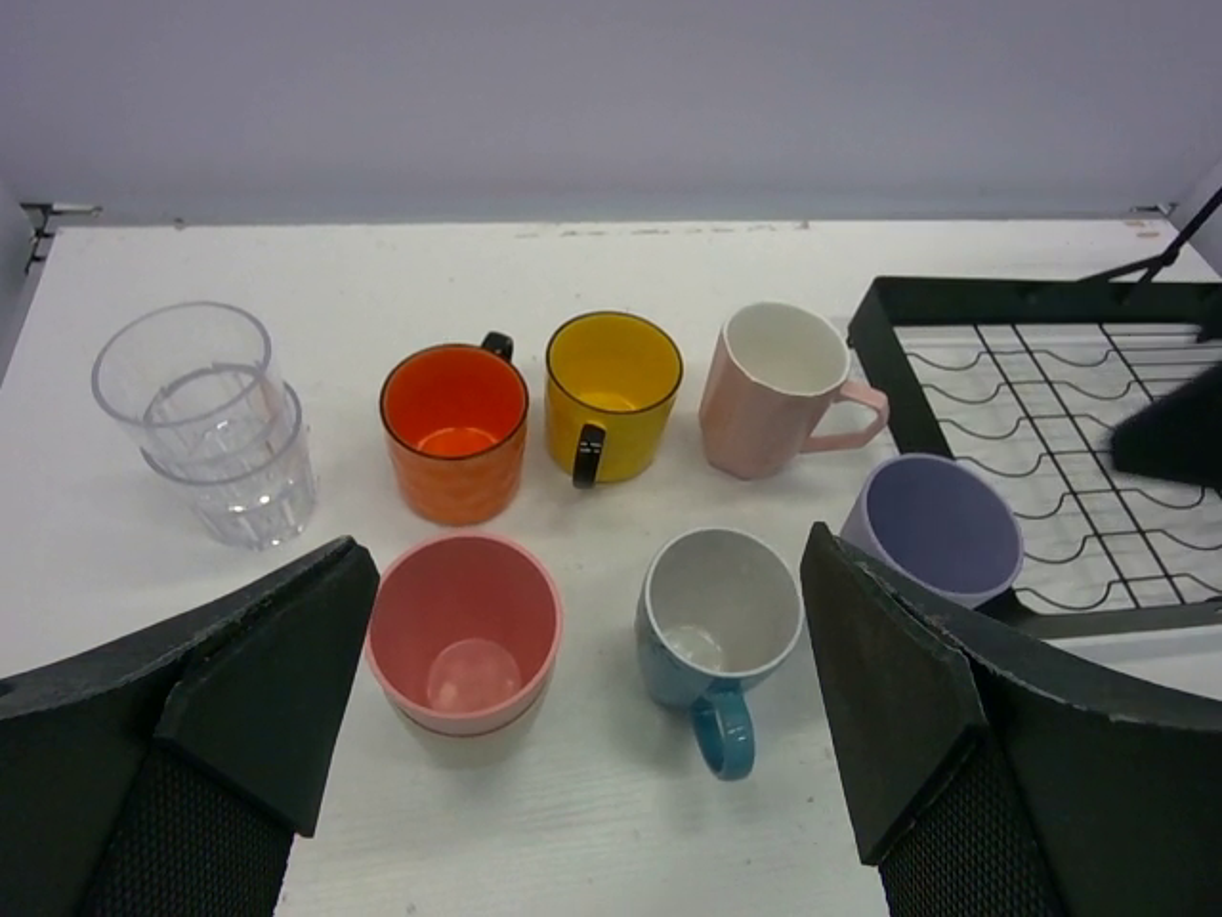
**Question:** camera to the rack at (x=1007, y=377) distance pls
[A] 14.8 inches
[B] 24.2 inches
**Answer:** [B] 24.2 inches

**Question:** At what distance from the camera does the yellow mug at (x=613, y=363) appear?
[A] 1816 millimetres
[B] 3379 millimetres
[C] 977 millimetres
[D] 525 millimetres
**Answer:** [D] 525 millimetres

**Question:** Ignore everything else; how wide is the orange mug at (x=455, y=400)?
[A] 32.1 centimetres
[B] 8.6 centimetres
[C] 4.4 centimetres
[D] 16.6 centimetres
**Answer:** [B] 8.6 centimetres

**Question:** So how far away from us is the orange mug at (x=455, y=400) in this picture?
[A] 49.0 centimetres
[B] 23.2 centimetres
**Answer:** [A] 49.0 centimetres

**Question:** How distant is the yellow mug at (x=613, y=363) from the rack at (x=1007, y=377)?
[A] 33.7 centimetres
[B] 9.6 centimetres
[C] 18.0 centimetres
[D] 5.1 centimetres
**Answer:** [A] 33.7 centimetres

